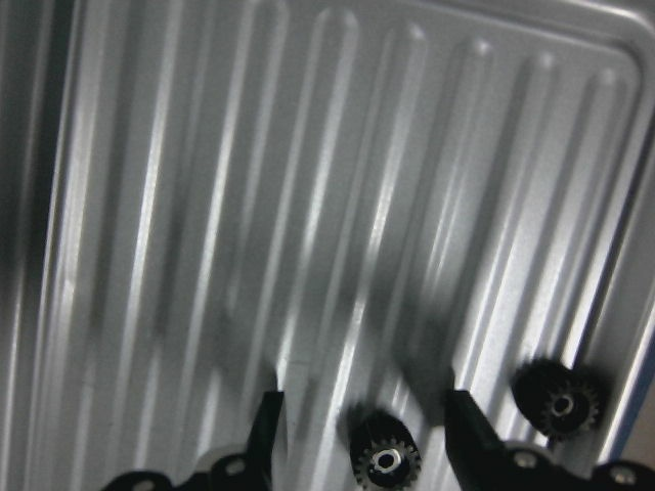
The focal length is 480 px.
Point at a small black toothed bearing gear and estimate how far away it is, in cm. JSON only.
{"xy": [385, 459], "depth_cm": 15.2}
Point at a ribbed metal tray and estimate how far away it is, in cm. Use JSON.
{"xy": [340, 202], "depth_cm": 14.5}
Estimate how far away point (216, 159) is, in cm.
14.2
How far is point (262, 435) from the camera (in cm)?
12.6
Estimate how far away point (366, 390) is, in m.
0.16
